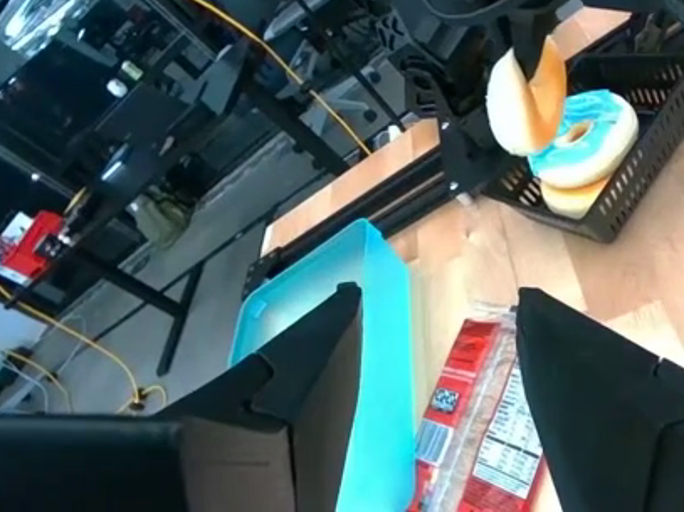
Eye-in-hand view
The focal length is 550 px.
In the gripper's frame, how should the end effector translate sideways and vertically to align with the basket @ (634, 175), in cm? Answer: right 16.2 cm and down 4.8 cm
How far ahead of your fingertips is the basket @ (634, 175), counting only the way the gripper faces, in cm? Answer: approx. 27.0 cm
